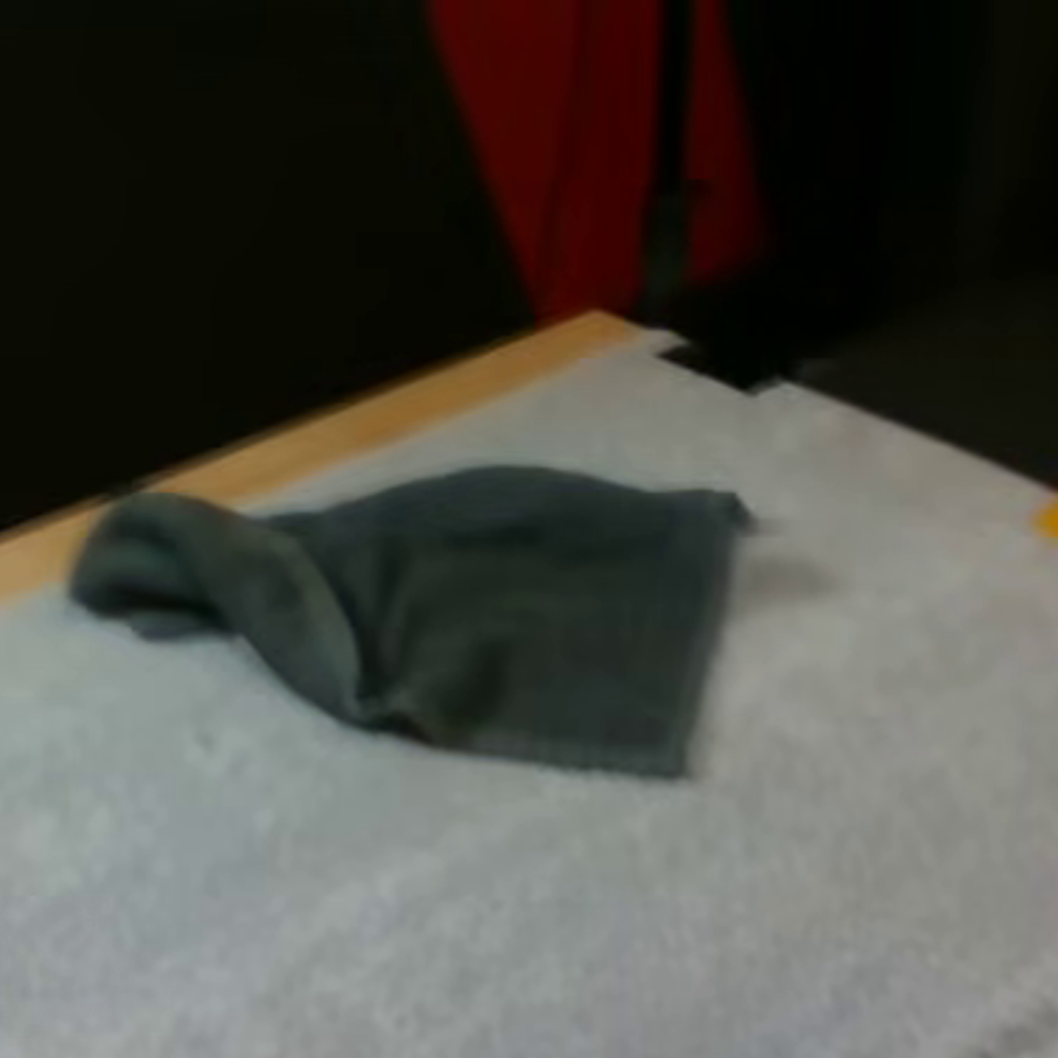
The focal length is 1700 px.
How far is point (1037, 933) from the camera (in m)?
0.547
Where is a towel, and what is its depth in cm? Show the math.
Pixel: (527, 614)
Edges: (82, 555), (715, 638)
Apparent size = sqrt((715 - 82)**2 + (638 - 555)**2) = 638 px
True size ~ 26.8 cm
Depth = focal length * true size / apparent size = 1700 * 26.8 / 638 = 71.4 cm
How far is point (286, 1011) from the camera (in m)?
0.531
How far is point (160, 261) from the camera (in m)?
1.083
